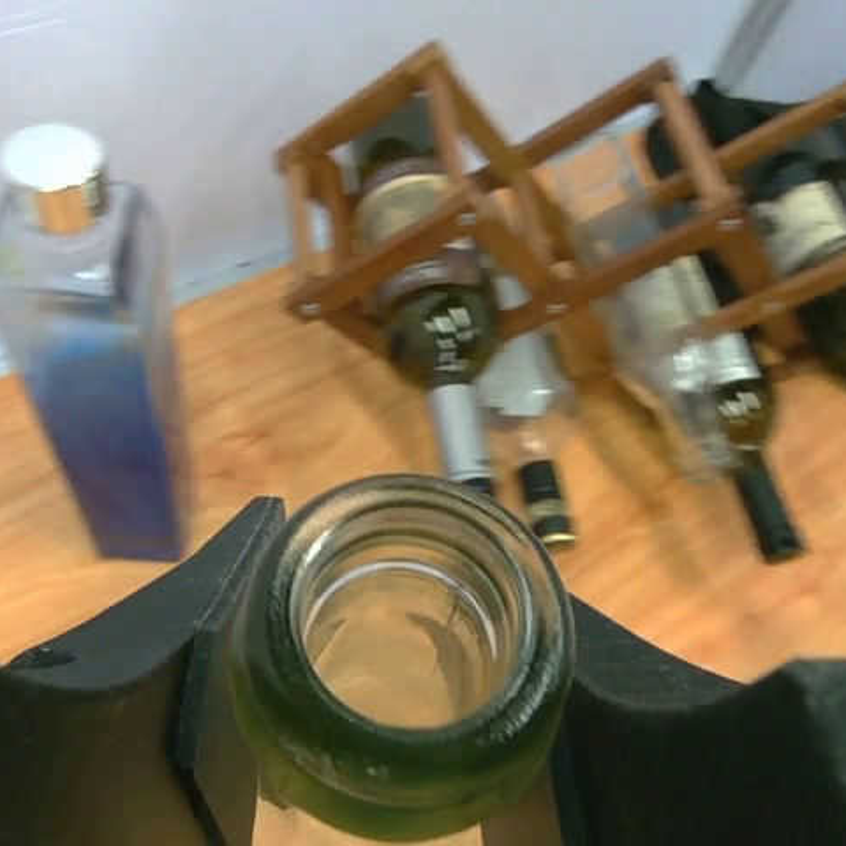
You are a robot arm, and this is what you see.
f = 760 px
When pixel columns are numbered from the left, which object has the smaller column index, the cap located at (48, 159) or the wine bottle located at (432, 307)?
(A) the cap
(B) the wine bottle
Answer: A
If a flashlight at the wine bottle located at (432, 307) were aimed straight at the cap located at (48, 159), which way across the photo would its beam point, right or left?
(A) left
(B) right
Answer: A
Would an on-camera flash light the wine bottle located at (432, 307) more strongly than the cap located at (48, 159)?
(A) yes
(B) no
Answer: B
